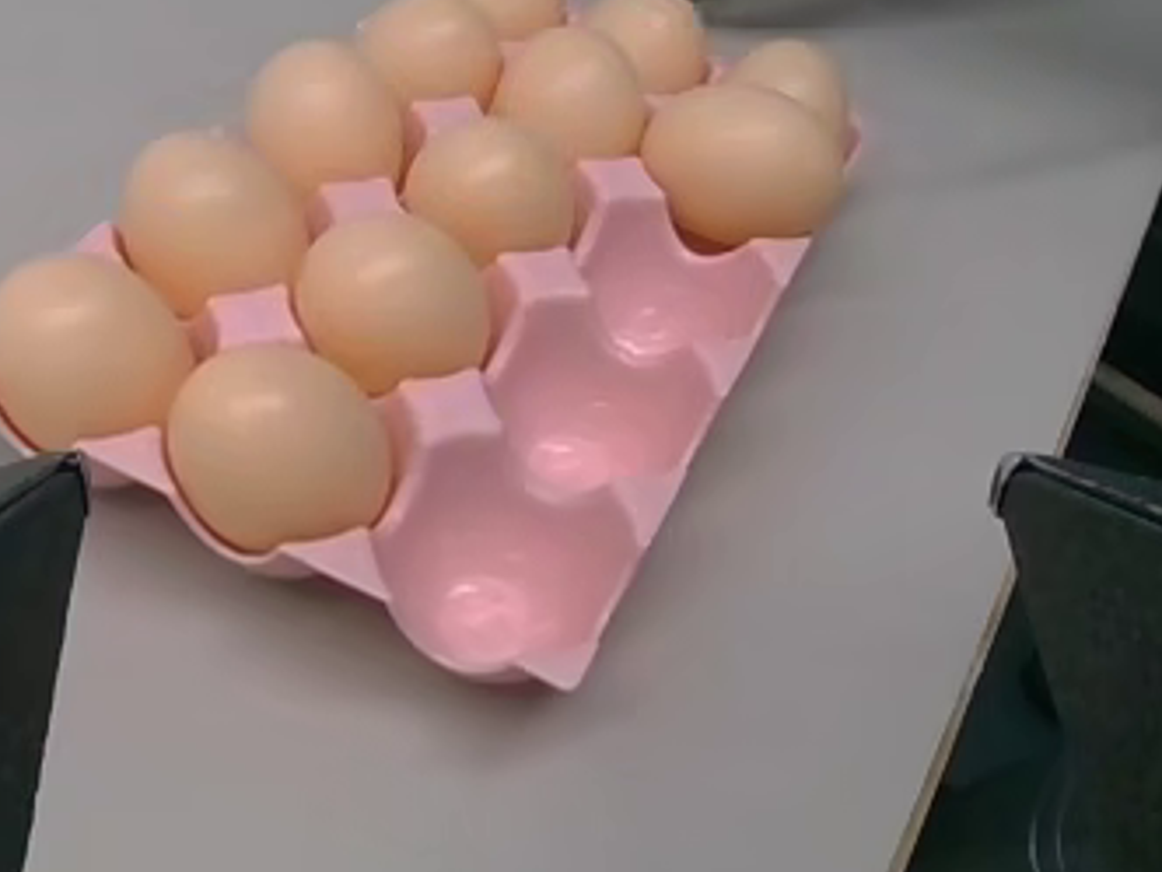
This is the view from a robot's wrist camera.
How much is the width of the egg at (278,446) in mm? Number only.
38
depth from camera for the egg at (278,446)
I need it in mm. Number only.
239
